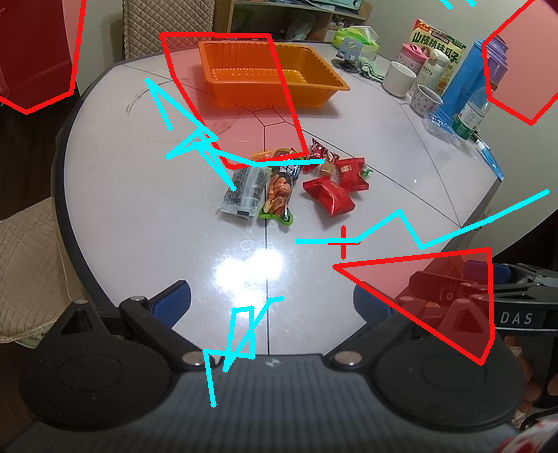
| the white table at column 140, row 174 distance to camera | 33.0 cm |
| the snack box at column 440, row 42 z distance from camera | 58.0 cm |
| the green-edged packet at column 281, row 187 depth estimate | 32.5 cm |
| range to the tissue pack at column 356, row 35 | 67.5 cm |
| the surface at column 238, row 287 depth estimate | 28.1 cm |
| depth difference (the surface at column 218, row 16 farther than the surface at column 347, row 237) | 58.7 cm |
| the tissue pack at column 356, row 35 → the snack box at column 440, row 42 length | 30.0 cm |
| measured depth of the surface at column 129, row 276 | 25.9 cm |
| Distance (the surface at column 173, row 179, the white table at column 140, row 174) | 5.3 cm |
